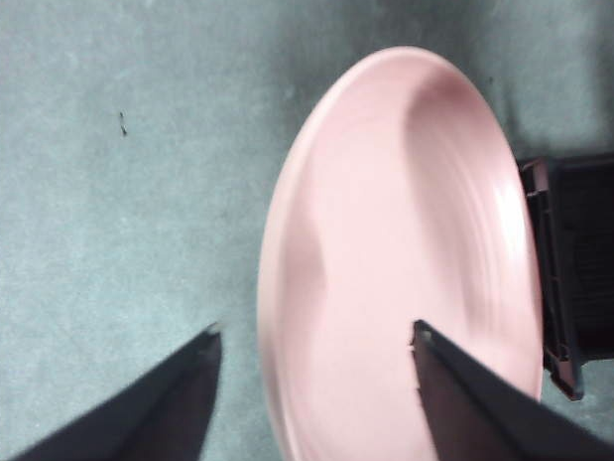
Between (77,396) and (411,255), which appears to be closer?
(411,255)

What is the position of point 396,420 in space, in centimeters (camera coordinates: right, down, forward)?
(3.8, 8.1, 19.3)

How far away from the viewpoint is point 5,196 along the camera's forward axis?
12.50 inches

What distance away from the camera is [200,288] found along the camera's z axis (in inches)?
11.67

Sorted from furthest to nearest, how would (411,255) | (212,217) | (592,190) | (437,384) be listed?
(212,217)
(592,190)
(411,255)
(437,384)

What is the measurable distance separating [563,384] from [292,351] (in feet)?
0.469

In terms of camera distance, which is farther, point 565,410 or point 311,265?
point 565,410

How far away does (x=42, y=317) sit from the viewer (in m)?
0.314

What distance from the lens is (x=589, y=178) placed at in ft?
0.814

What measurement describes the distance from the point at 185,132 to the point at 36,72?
0.116 m

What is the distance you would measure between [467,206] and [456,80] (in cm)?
6.3

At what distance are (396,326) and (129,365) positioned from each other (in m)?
0.193

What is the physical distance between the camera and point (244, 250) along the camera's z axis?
0.292m

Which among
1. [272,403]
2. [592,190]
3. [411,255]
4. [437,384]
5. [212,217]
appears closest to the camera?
[437,384]

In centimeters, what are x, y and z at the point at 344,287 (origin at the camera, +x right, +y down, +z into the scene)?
(1.5, 2.3, 18.0)

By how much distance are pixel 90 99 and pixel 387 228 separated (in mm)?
226

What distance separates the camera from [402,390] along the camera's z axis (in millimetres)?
200

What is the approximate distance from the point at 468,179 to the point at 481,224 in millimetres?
25

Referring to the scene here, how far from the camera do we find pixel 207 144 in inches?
11.62

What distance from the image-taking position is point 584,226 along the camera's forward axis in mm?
253

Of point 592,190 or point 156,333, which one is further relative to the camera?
point 156,333

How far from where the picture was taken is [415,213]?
21.8 cm

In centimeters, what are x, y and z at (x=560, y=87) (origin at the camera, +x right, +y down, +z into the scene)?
(14.9, -8.4, 26.1)
